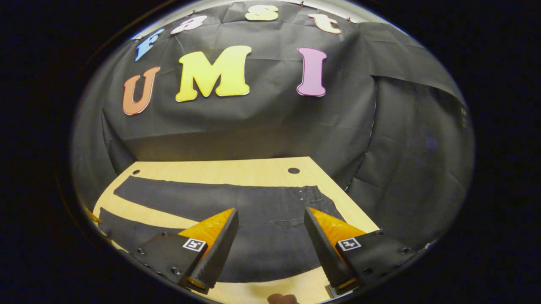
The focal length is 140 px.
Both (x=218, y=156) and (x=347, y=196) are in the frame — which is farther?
(x=218, y=156)

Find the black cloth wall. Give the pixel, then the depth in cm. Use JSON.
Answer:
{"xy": [253, 126], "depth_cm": 62.4}

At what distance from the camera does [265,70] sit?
1.658 ft

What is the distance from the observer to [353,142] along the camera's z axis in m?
0.721

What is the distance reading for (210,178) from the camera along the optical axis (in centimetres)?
52.2

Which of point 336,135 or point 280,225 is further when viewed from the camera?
point 336,135

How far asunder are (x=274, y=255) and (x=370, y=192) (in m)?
0.875

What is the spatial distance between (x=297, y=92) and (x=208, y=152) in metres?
0.559

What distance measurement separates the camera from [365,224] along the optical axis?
10.89 inches

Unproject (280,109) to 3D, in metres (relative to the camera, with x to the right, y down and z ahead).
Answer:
(0.041, -0.247, 0.602)

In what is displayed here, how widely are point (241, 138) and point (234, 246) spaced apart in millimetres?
533

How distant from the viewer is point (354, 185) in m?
0.855

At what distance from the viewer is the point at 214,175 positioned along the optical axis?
548mm

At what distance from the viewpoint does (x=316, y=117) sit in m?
0.658

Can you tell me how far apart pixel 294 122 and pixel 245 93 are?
0.289 metres

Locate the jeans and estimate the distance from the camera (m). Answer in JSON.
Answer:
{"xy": [189, 199], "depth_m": 0.379}

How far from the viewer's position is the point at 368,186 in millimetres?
762

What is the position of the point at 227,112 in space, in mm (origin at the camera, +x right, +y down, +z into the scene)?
(-199, -217, 560)

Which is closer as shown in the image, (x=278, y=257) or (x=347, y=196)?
(x=278, y=257)

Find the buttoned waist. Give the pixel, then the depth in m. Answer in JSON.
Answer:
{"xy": [314, 195], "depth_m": 0.410}
